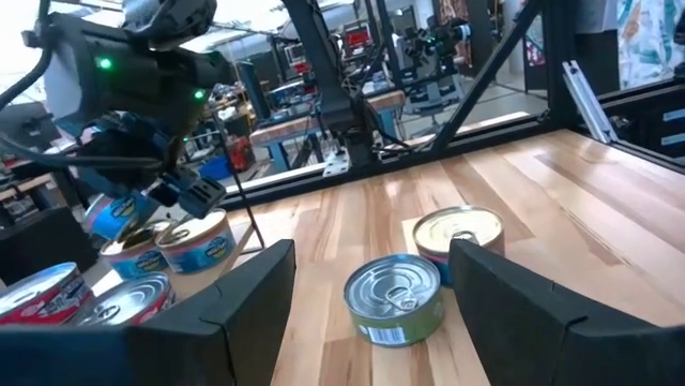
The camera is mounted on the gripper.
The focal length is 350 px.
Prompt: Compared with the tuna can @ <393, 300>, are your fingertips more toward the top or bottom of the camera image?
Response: The fingertips are nearer the top of the camera image than the tuna can @ <393, 300>.

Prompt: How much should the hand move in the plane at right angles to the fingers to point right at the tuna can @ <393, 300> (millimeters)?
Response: The offset is 29 mm right and 122 mm down.

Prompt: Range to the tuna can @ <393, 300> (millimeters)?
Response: Estimated at 285 mm.

